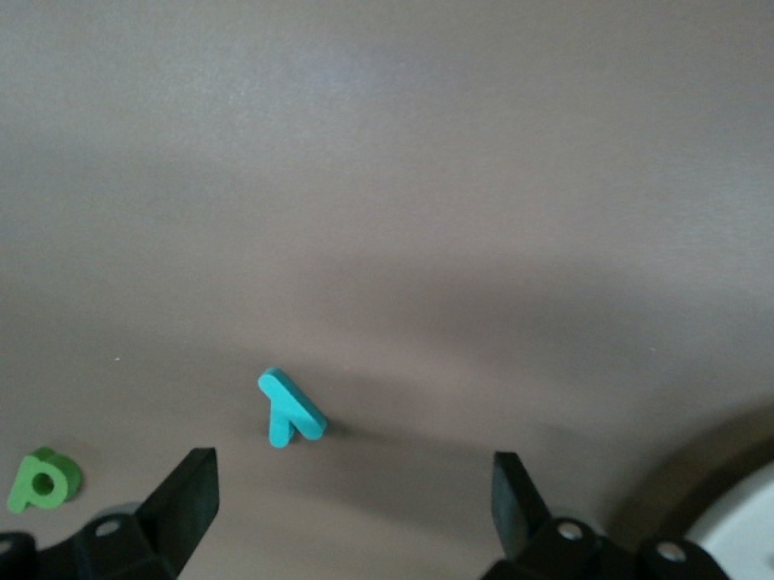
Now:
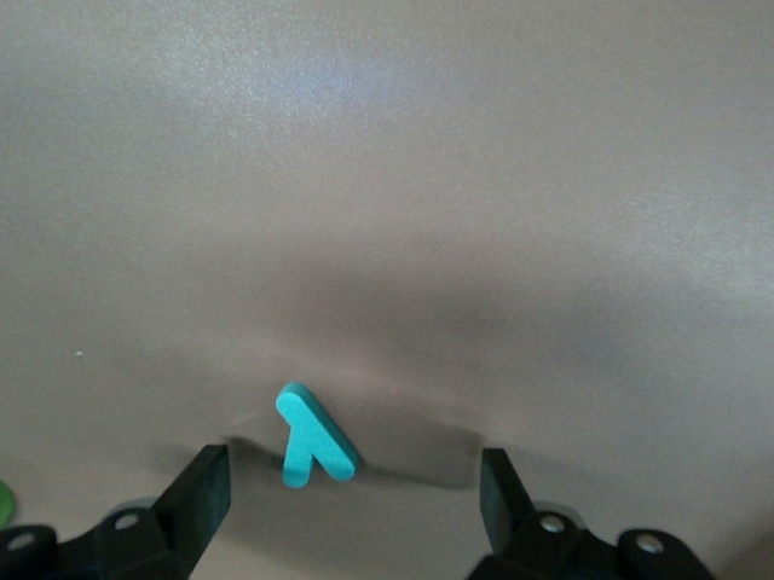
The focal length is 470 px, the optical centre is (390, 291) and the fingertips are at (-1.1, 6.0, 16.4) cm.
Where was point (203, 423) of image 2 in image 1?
[206, 400]
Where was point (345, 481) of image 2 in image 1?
[316, 439]
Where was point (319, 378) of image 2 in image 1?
[292, 363]
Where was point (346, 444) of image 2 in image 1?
[315, 411]
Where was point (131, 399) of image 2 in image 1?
[155, 388]
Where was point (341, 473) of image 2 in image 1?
[312, 433]
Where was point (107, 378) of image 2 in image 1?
[138, 375]
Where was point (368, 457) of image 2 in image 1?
[334, 420]
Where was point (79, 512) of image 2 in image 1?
[127, 480]
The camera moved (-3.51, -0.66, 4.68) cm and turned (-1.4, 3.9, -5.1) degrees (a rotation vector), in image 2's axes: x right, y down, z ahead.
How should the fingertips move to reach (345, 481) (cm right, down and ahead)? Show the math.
Same point in image 1: (316, 439)
Lens distortion: small
Corrected for the turn = (316, 439) rotated by (1.4, -3.9, 5.1) degrees = (271, 420)
Disparity in x = 271 - 345 = -74 px
Pixels from centre = 271 - 390 = -119 px
Depth = (focal length * move right - pixels from centre * move ahead) / disparity = (470 * (-3.51) - (-119) * 4.68) / (-74) = (-1649.7 - (-556.92)) / (-74) = -1092.78 / (-74) = 14.8 cm
Right of the camera = (x - centre x) * depth / focal length = (345 - 390) * 14.8 / 470 = -1.4 cm
Down from the camera = (y - centre y) * depth / focal length = (481 - 291) * 14.8 / 470 = 6.0 cm
From the fingertips = (right, down, depth) - fingertips = (-1.4, 6.0, 14.8) - (-1.1, 6.0, 16.4) = (-0.3, 0.0, -1.6) cm
Would the fingertips close on that exact spot? yes
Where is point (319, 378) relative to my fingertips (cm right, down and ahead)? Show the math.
Same point in image 1: (292, 363)
Lens distortion: small
Corrected for the turn = (292, 363) rotated by (1.4, -3.9, 5.1) degrees = (253, 342)
Disparity in x = 253 - 319 = -66 px
Pixels from centre = 253 - 390 = -137 px
Depth = (focal length * move right - pixels from centre * move ahead) / disparity = (470 * (-3.51) - (-137) * 4.68) / (-66) = (-1649.7 - (-641.16)) / (-66) = -1008.54 / (-66) = 15.3 cm
Right of the camera = (x - centre x) * depth / focal length = (319 - 390) * 15.3 / 470 = -2.3 cm
Down from the camera = (y - centre y) * depth / focal length = (378 - 291) * 15.3 / 470 = 2.8 cm
From the fingertips = (right, down, depth) - fingertips = (-2.3, 2.8, 15.3) - (-1.1, 6.0, 16.4) = (-1.2, -3.2, -1.1) cm
Would the fingertips close on that exact spot? no
